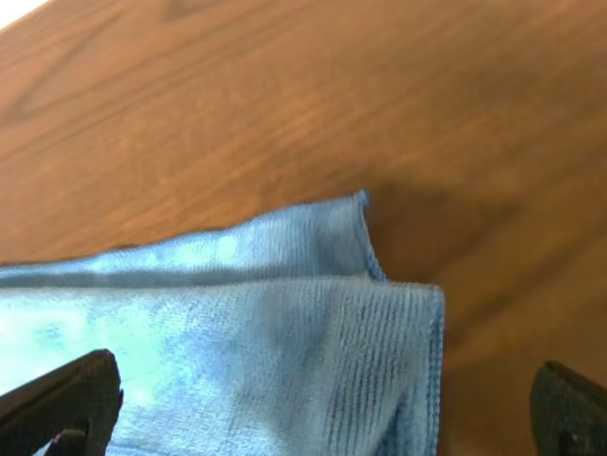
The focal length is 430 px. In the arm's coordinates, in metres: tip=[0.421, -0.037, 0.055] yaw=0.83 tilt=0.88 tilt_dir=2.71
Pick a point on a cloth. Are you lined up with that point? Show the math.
Cloth: at (276, 347)
Where the gripper would land if lowered straight down: (367, 398)
Gap right in the image ≈ -0.032 m
Gap up in the image ≈ 0.017 m
Image right, in the arm's axes = (cos(yaw), sin(yaw)) = (cos(0.83), sin(0.83)) = (0.675, 0.738)
Image up, in the arm's axes = (-sin(yaw), cos(yaw)) = (-0.738, 0.675)
Move = gap right × image right + gap up × image up = -0.032 × (0.675, 0.738) + 0.017 × (-0.738, 0.675) = (-0.034, -0.012) m
Target = tip + move = (0.421, -0.037) + (-0.034, -0.012) = (0.387, -0.049) m
Length of the move = √((-0.034)² + (-0.012)²) = 0.036 m
Lined up (within 0.02 m)? 0.036 ≥ 0.02, so no
